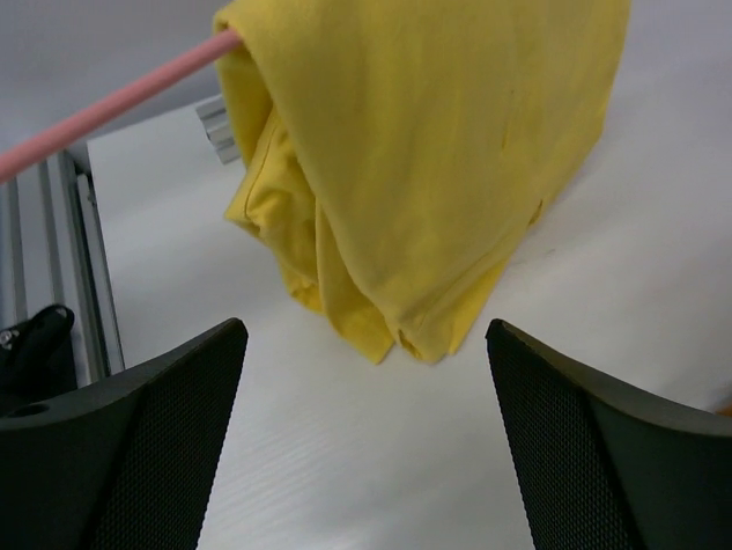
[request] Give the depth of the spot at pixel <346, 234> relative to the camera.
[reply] about 19 cm
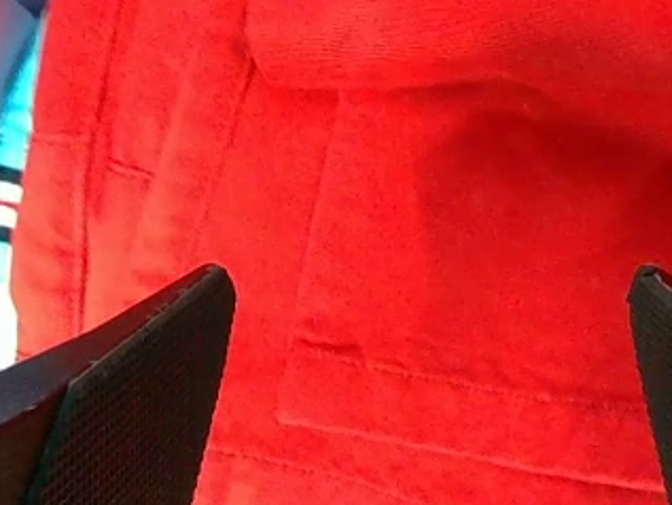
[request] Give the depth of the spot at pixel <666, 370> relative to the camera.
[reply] about 12 cm
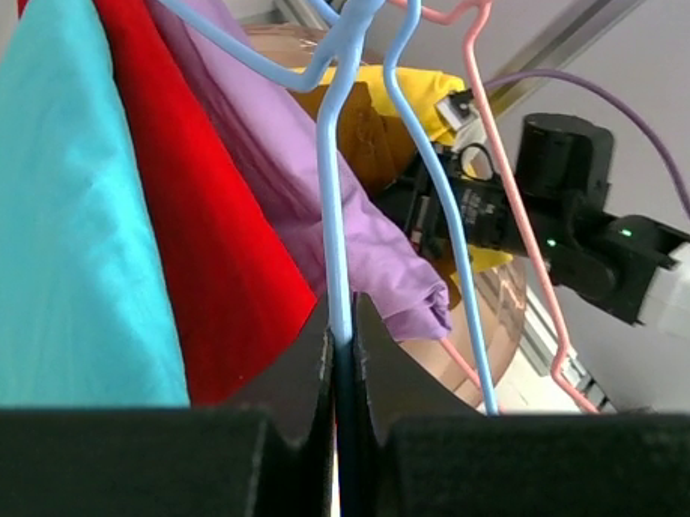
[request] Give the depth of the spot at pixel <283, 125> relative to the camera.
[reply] about 30 cm
